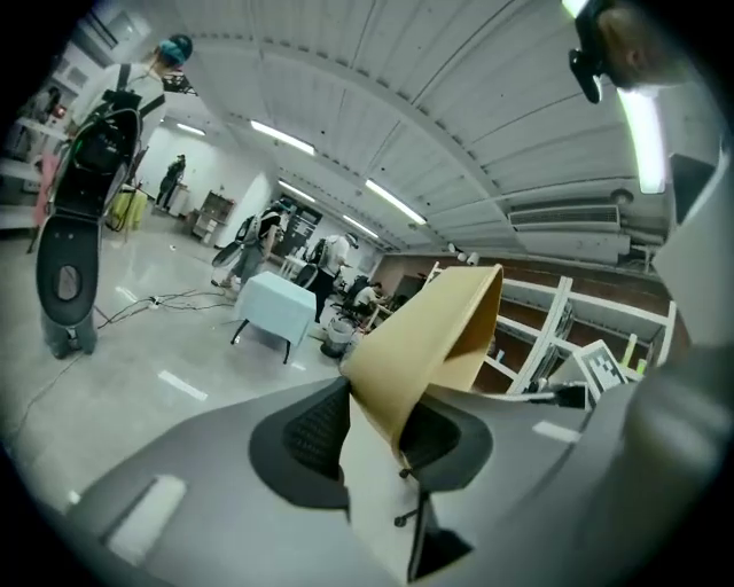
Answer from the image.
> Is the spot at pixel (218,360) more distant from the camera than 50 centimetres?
yes
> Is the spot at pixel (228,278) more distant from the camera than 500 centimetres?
no
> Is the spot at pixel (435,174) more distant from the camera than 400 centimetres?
no
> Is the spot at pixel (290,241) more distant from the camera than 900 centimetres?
no
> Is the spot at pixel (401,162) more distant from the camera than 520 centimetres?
no
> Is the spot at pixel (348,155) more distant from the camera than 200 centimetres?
yes
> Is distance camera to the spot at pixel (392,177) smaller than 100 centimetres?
no
